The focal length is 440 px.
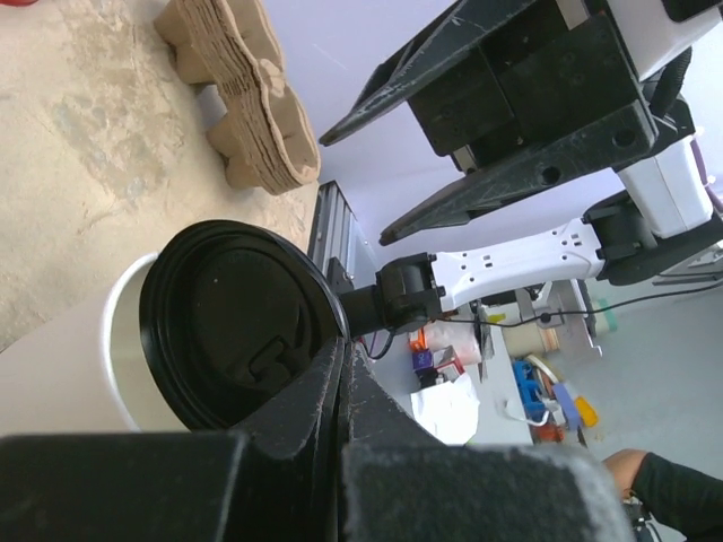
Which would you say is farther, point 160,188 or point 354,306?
point 354,306

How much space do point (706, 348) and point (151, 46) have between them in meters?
3.28

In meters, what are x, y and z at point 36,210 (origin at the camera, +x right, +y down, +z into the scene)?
(-0.186, -0.036, 0.243)

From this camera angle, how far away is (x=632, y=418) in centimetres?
254.5

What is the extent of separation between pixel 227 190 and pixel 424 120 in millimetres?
268

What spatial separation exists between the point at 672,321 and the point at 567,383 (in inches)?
32.09

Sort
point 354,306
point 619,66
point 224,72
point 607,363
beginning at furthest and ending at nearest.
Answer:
point 607,363, point 354,306, point 224,72, point 619,66

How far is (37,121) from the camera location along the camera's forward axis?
26.1 centimetres

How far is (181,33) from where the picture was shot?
1.309ft

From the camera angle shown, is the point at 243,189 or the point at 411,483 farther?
the point at 243,189

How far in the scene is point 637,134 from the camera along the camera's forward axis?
184mm

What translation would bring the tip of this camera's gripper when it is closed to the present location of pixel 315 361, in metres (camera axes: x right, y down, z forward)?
(-0.006, -0.001, -0.032)

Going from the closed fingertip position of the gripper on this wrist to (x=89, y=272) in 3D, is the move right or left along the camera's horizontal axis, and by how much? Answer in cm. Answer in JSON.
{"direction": "left", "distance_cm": 16.1}

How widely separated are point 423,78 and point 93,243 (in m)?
0.22

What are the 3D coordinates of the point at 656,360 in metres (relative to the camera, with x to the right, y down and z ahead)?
(1.794, 0.537, 2.712)

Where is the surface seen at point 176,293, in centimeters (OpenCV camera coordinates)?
(-7.1, 0.7, 16.3)

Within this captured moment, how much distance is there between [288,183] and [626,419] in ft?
9.21

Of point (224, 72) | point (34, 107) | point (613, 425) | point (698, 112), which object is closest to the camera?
point (34, 107)

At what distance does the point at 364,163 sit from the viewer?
77.8 cm

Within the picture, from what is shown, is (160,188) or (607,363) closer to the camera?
(160,188)

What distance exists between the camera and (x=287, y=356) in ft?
0.51

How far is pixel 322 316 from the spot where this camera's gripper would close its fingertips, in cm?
1.3

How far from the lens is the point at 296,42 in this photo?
2.113ft

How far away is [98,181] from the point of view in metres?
0.29

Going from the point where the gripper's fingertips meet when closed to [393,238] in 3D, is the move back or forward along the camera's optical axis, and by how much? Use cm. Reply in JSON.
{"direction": "forward", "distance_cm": 5.1}

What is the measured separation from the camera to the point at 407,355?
92.2 centimetres

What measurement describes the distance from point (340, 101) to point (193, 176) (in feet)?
1.24
